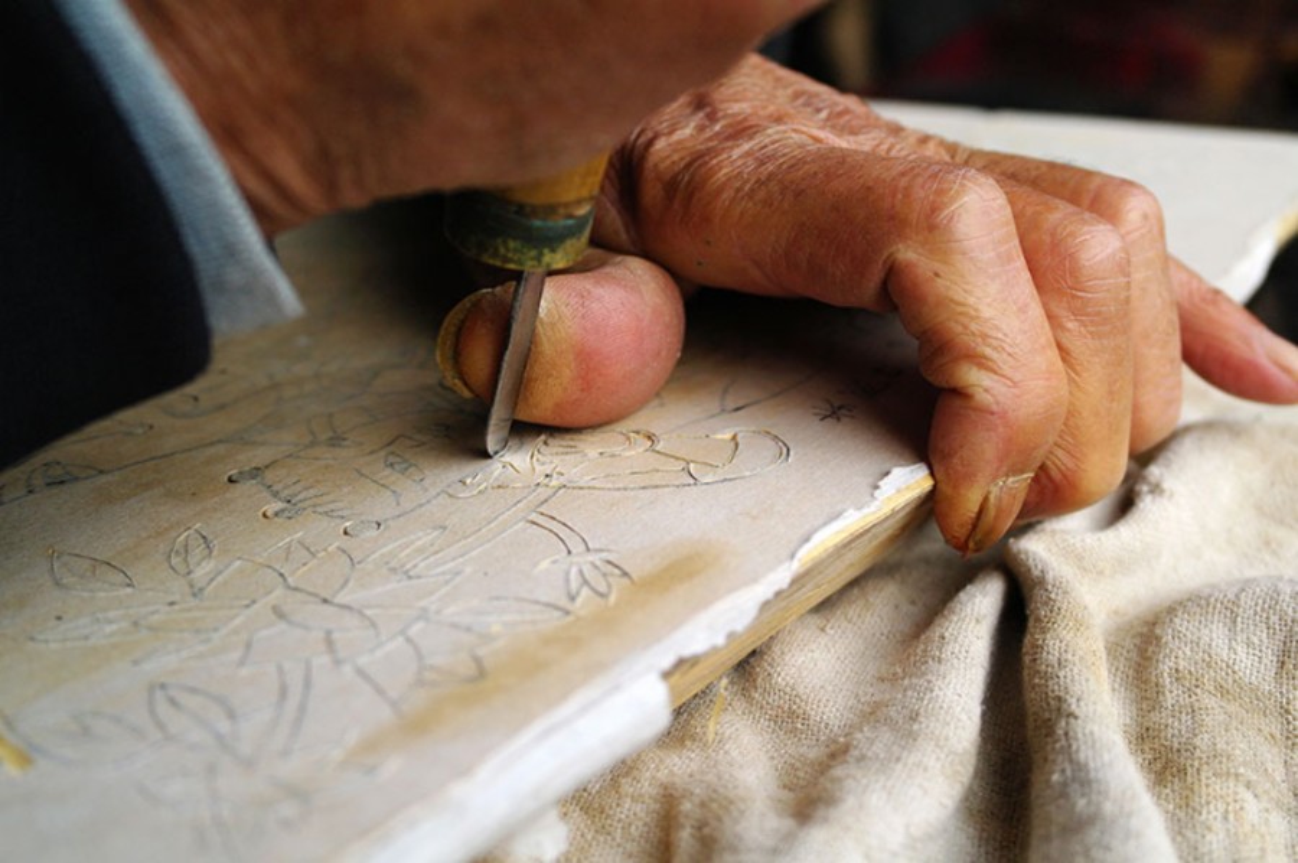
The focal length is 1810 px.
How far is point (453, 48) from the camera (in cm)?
23.0
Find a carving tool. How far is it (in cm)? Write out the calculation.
Pixel: (527, 250)
Opposite edges: (489, 455), (538, 181)
Size in pixels = √((538 - 489)² + (455 - 181)²) = 278 px
Physical size ≈ 4.0 cm
Depth = focal length × physical size / size in pixels = 1810 × 4.0 / 278 = 26.0 cm
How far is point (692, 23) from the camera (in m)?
0.233
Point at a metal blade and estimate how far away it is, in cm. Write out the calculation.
Pixel: (514, 358)
Opposite edges: (492, 456), (534, 270)
Size in pixels = √((534 - 492)² + (456 - 270)²) = 191 px
Physical size ≈ 3.0 cm
Depth = focal length × physical size / size in pixels = 1810 × 3.0 / 191 = 28.4 cm
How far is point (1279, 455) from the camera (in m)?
0.332
